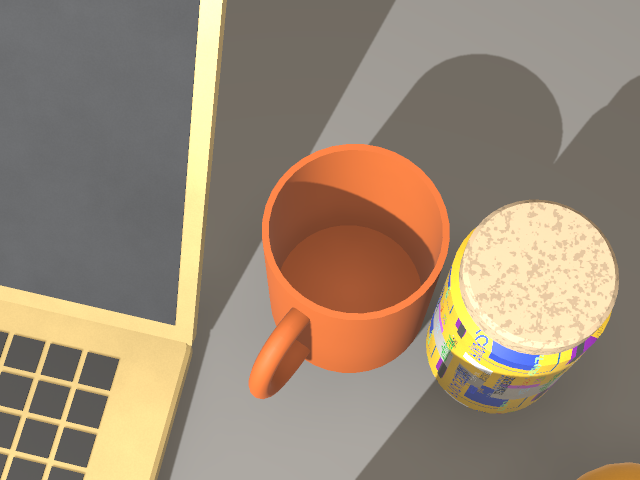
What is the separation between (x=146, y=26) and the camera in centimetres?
44.3

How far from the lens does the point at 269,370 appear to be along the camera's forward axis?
1.541 feet

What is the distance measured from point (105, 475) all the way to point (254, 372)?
101mm

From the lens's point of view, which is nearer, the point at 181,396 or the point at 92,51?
the point at 92,51

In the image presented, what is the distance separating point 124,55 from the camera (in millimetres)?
452

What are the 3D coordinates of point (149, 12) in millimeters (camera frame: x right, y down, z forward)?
(-69, -92, 439)

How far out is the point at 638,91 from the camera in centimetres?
60.3

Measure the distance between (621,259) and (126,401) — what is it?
0.26 m

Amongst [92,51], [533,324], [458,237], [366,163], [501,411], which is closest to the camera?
[533,324]

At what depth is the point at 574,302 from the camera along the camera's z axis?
42.8 centimetres

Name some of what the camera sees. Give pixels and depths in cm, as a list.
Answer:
- mug (348, 261): 56.4 cm

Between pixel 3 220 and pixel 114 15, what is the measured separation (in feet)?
0.42

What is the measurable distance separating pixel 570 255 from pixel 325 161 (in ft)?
0.39

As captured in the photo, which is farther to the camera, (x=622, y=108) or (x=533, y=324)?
(x=622, y=108)

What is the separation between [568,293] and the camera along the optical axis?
429 mm

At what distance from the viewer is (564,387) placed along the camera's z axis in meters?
0.55

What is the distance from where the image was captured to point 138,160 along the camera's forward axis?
48.1cm

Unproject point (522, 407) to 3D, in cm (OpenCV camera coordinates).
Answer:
(9.9, 8.2, 53.3)
